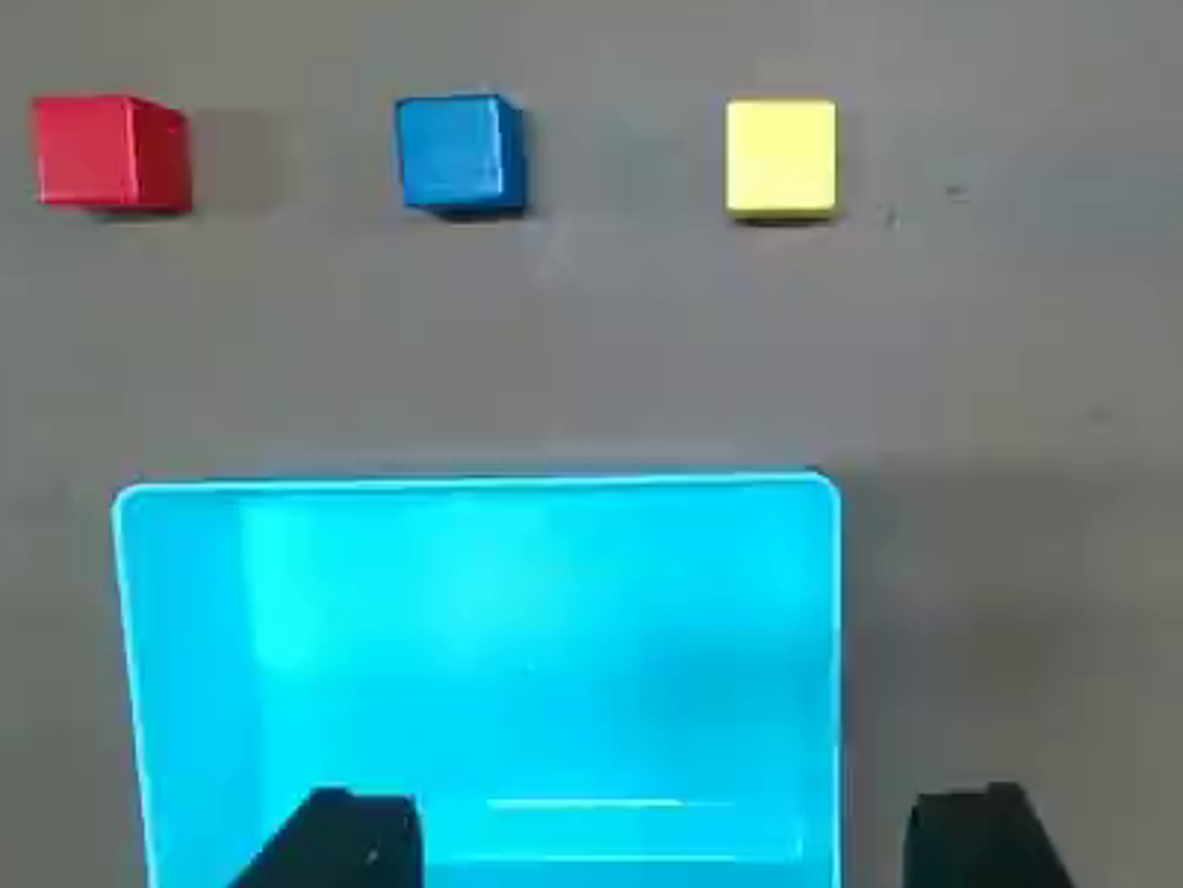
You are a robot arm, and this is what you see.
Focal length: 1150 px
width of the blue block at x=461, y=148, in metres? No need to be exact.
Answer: 0.06 m
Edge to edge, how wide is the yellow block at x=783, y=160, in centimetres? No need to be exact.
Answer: 5 cm
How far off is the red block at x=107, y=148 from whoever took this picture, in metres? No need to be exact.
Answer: 0.53 m
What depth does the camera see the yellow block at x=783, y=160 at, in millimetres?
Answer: 521 mm
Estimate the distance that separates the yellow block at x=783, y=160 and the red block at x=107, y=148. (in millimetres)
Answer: 315 mm
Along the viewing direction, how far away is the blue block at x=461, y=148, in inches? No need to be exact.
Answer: 21 in
